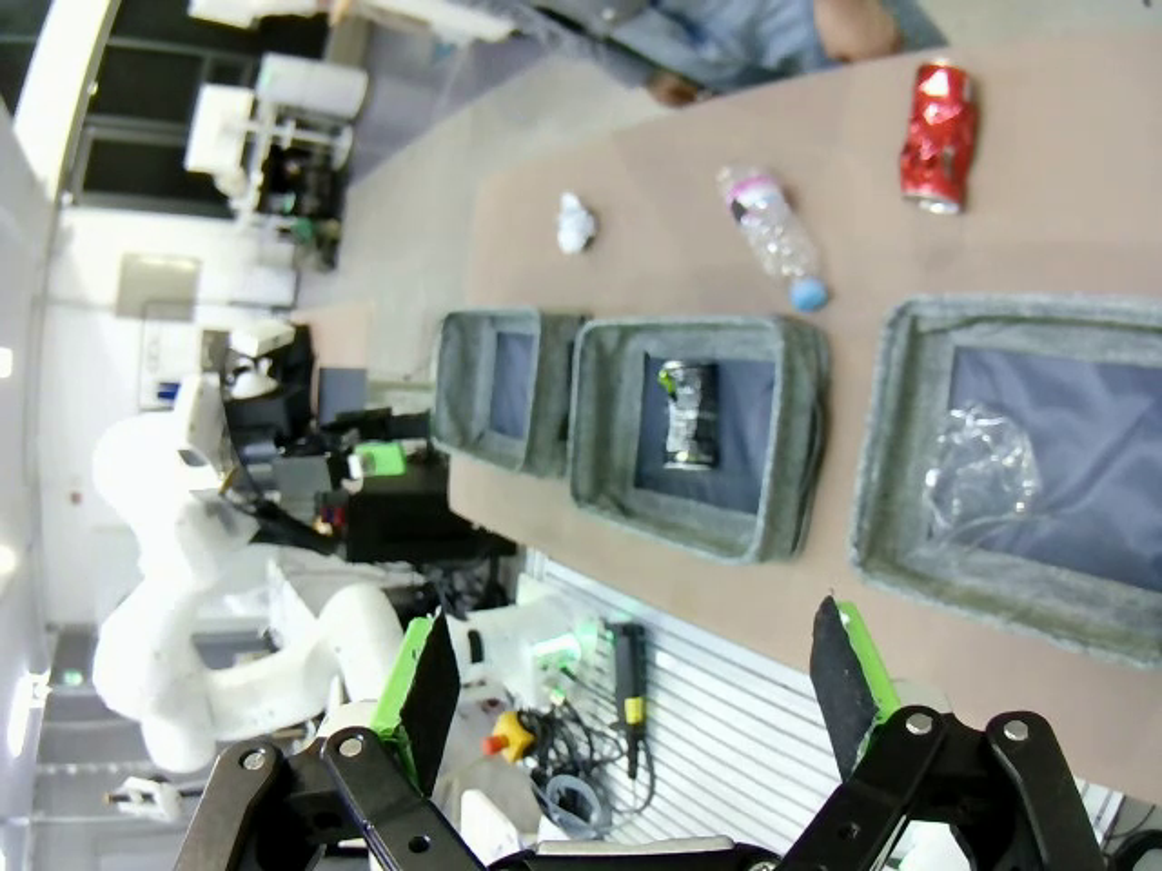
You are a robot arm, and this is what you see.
Question: To pick up the dark printed can at pixel [687, 381], how wide is it across? Roughly is fine.
Answer: 51 millimeters.

Question: What would a ruler say the dark printed can at pixel [687, 381] is, lengthwise? Roughly is fine.
Answer: 110 millimeters.

Question: What is the depth value of the dark printed can at pixel [687, 381]? Roughly is fine.
Answer: 677 millimeters.

Question: I want to know how far the red can at pixel [941, 127] is from the camera. Roughly is fine.
Answer: 435 millimeters.

